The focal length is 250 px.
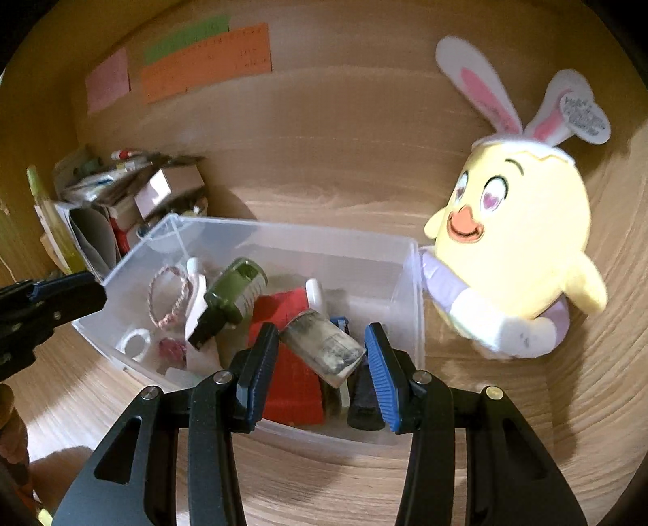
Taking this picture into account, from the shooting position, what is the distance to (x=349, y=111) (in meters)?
0.219

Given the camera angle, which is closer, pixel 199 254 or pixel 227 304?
pixel 227 304

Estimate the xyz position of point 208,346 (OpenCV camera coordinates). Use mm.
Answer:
(-96, 67, 193)

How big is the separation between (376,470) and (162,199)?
13.51 inches

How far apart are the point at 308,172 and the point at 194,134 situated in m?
0.165

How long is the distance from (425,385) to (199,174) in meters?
0.347

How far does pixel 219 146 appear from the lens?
0.273m

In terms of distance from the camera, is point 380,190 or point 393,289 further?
point 380,190

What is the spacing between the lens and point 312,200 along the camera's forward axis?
0.299 m

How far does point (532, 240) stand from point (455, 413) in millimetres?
123

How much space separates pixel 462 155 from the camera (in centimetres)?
21.6

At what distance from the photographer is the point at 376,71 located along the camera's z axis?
7.20 inches

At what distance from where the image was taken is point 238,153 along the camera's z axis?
10.87 inches

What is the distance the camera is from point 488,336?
126mm

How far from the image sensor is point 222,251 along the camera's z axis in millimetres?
253

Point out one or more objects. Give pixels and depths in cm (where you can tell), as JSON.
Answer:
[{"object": "green bottle", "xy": [237, 289], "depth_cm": 20.9}, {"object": "cloudy clear jar", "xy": [324, 344]}, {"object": "red box", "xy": [294, 372], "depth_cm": 16.3}]

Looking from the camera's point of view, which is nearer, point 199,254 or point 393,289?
point 393,289

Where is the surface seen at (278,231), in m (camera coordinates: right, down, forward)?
(-0.036, -0.033, 0.217)
